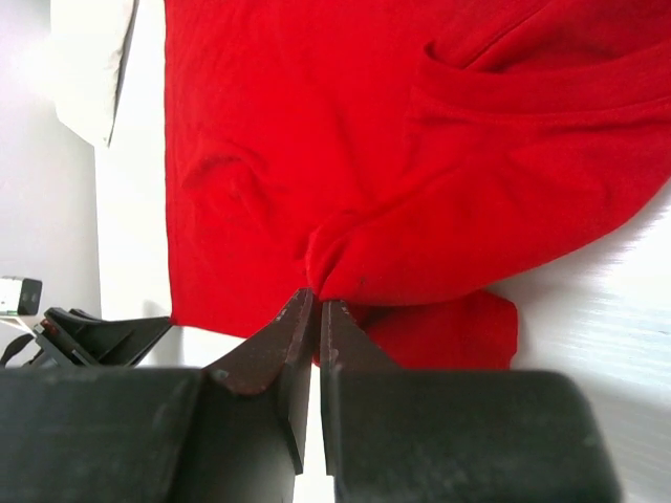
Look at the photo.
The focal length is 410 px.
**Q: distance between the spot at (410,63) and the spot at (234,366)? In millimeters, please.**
I'd say 212 millimeters.

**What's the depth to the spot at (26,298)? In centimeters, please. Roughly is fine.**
45 centimeters or so.

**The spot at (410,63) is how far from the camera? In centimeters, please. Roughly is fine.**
I'd say 23 centimeters.

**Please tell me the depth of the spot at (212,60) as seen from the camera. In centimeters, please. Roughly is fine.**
About 39 centimeters from the camera.

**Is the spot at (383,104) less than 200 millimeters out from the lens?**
Nope.

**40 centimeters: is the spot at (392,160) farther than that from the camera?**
Nope.

